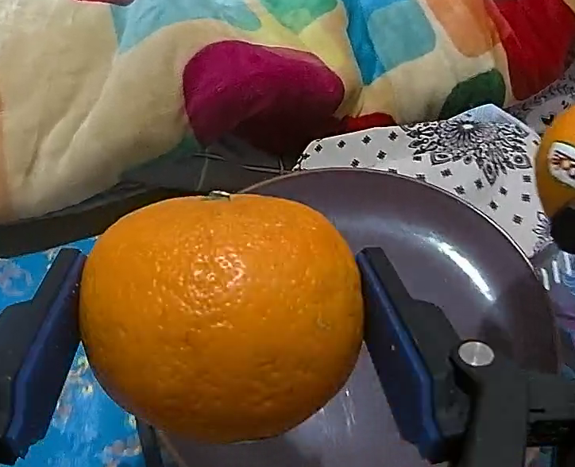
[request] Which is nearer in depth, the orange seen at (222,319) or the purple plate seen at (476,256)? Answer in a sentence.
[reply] That would be the orange.
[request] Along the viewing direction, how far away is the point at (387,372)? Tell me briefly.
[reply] 9.8 centimeters, roughly.
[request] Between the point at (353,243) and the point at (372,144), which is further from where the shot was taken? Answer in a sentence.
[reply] My answer is the point at (372,144).
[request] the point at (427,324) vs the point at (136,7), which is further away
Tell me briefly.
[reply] Looks like the point at (136,7).
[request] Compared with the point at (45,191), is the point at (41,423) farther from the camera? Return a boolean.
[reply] false
